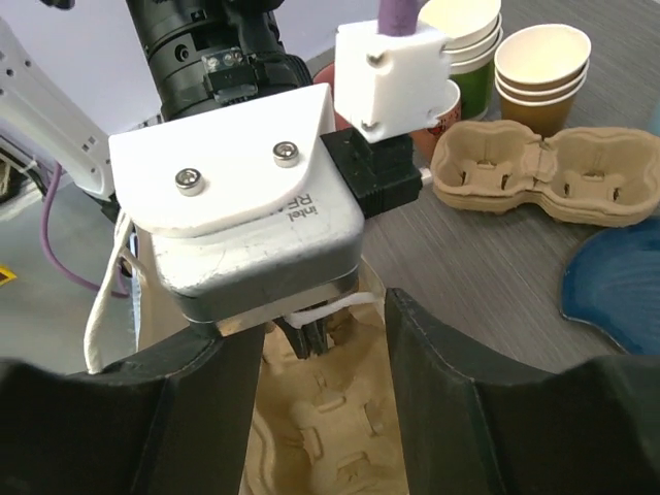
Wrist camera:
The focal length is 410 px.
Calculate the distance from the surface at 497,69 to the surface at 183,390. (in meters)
Roughly 0.450 m.
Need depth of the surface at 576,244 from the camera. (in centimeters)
I'd say 41.8 cm.
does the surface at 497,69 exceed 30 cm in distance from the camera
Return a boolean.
true
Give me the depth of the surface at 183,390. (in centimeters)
Estimated at 6.6 cm.
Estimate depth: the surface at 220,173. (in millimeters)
Around 81 mm.
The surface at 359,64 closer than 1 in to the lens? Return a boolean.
false
